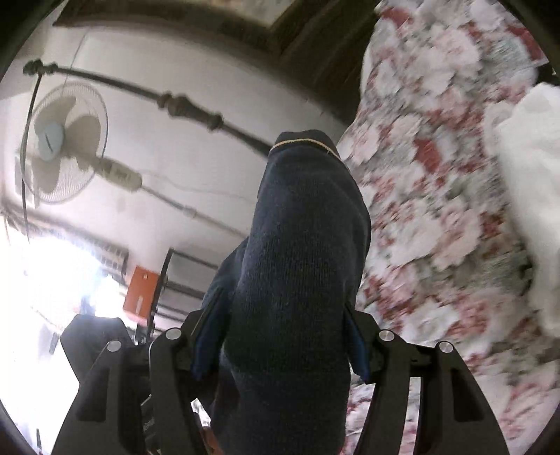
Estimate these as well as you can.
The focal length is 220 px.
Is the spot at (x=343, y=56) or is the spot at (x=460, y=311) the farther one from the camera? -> the spot at (x=343, y=56)
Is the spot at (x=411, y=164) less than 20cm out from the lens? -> no
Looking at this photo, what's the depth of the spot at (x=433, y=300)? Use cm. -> ~21.9cm
